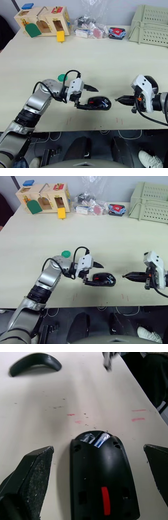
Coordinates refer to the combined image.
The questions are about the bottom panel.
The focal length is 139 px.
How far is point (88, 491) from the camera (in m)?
0.112
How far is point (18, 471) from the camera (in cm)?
6.4
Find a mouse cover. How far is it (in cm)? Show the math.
Location: (35, 363)
Edges: (10, 366), (57, 360)
Span in pixels = sqrt((57 - 10)^2 + (366 - 360)^2) = 47 px
True span: about 10.3 cm
Distance = focal length * true span / span in pixels = 139 * 10.3 / 47 = 30.5 cm
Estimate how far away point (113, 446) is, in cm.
14.4
